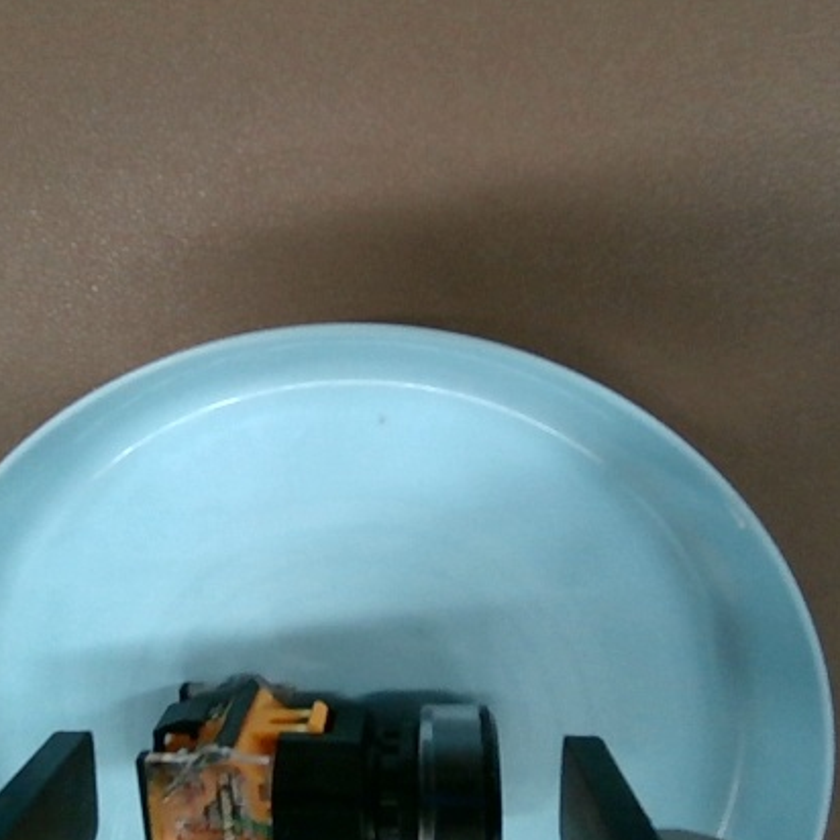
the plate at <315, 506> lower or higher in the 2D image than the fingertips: higher
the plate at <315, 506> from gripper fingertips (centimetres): 6
